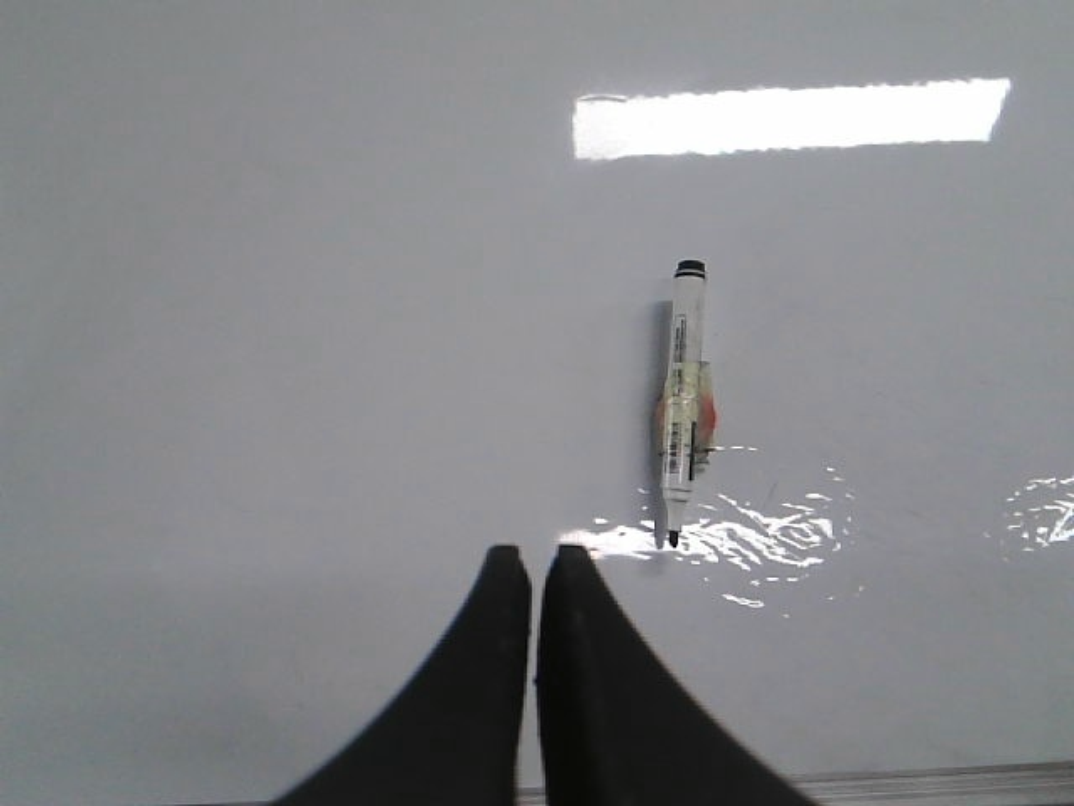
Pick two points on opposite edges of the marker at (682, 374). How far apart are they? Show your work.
Physical size ≈ 13.5 cm
Edge pixels: (676, 545), (687, 261)
Apparent size = √((687 - 676)² + (545 - 261)²) = 284 px
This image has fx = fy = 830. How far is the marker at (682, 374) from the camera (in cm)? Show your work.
Distance from the camera = focal length · physical size / apparent size = 830 · 13.5 / 284 = 39.5 cm
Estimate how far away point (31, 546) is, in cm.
38.6
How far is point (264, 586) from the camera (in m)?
0.386
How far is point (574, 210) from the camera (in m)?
0.438
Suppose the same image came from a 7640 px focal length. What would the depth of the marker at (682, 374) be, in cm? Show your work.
Distance from the camera = focal length · physical size / apparent size = 7640 · 13.5 / 284 = 363.2 cm
